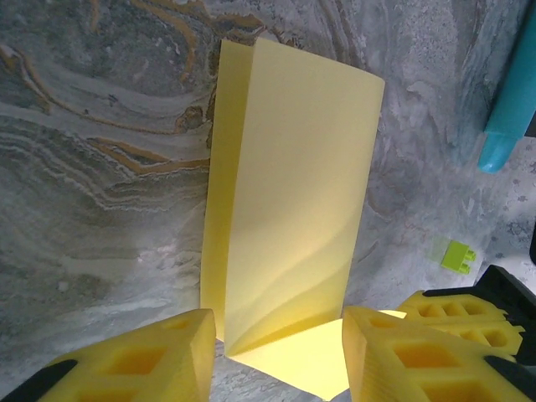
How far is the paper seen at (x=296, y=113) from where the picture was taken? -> 4.4 inches.
